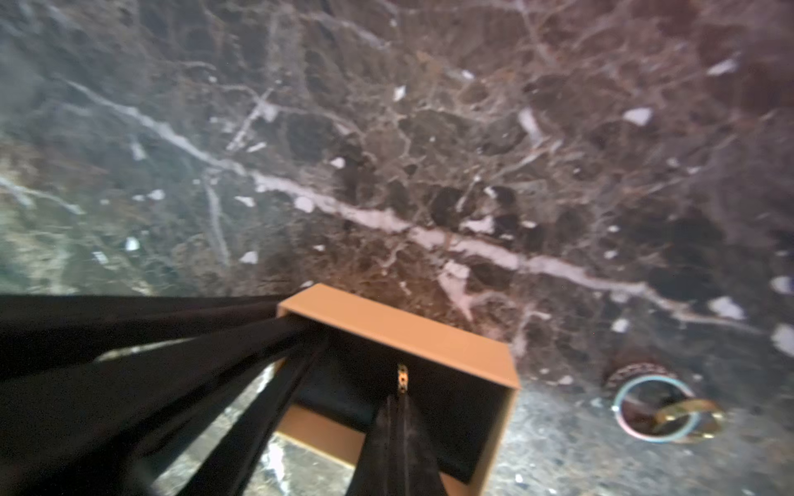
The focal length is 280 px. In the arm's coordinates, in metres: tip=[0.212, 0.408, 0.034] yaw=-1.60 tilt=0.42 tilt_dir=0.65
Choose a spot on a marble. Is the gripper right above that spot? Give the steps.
Marble: at (530, 169)
Spot straight below the gripper: (401, 397)
Gap right in the image ≈ 0.040 m
Gap up in the image ≈ 0.076 m
Image right, in the arm's axes = (cos(yaw), sin(yaw)) = (cos(-1.60), sin(-1.60)) = (-0.029, -1.000)
Image up, in the arm's axes = (-sin(yaw), cos(yaw)) = (1.000, -0.029)
Move = gap right × image right + gap up × image up = 0.040 × (-0.029, -1.000) + 0.076 × (1.000, -0.029) = (0.075, -0.042) m
Target = tip + move = (0.212, 0.408) + (0.075, -0.042) = (0.287, 0.366) m
Distance to move = √(0.075² + (-0.042)²) = 0.086 m
Lined up (within 0.02 m)? 0.086 ≥ 0.02, so no
